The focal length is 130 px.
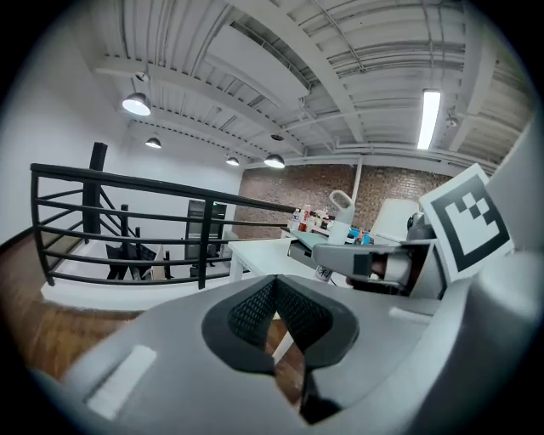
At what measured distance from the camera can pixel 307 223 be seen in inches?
51.83

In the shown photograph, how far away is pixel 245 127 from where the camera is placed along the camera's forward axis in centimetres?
337.8

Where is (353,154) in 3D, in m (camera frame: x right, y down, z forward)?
(2.011, -1.502, 2.714)

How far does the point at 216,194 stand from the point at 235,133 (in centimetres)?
398.0

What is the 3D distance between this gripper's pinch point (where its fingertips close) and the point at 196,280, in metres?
1.179

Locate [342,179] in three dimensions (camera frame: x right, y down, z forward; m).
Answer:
(1.806, -0.901, 3.025)

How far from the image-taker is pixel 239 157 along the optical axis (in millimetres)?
5854

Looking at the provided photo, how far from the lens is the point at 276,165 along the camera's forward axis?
3.041 m

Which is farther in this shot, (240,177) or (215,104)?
(240,177)

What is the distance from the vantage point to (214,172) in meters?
5.292

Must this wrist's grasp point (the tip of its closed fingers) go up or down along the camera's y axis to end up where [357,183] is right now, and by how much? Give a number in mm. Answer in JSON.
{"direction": "up", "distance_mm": 774}

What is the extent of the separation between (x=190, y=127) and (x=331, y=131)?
13.008 feet

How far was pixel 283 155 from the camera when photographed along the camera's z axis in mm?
4682

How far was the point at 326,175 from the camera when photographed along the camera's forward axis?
3346 mm

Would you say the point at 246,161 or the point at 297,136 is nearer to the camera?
the point at 297,136

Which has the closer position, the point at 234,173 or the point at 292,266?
the point at 292,266

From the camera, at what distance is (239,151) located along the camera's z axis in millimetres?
5416

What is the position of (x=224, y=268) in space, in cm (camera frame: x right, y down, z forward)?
(-160.9, 185.4, 401.1)

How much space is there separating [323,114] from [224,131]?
3176 mm

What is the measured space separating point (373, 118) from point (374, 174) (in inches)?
48.34

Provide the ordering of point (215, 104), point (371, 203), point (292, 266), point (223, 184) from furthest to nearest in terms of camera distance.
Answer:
point (223, 184) > point (371, 203) > point (215, 104) > point (292, 266)

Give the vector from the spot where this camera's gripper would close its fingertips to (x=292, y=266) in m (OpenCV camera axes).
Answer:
(0.076, 0.161, 0.393)

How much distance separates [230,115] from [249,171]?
131.85 inches

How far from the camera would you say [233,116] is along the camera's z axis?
2838 mm

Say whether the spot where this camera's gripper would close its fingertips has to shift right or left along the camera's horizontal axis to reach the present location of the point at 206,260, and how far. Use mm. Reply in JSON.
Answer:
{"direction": "left", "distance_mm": 553}

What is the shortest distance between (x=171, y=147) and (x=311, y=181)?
532.9 cm

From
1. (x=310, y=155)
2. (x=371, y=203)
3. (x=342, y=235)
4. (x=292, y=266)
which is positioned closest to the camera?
(x=342, y=235)
